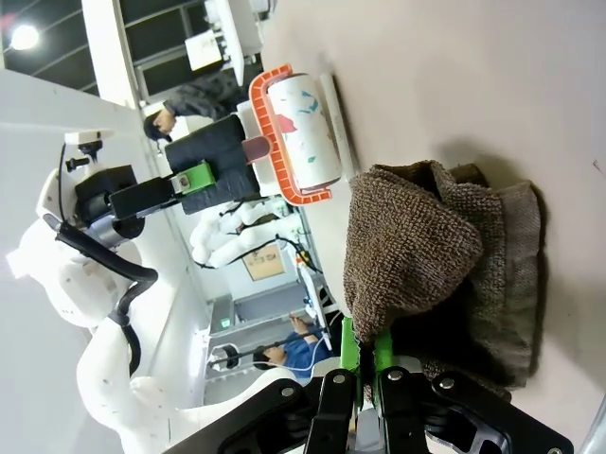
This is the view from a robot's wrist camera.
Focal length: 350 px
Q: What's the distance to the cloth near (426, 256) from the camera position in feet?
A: About 0.4 feet.
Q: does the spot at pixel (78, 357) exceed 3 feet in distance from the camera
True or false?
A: True.
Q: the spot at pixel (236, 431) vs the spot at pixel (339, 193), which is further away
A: The spot at pixel (339, 193).
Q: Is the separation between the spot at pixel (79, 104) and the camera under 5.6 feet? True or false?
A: False.
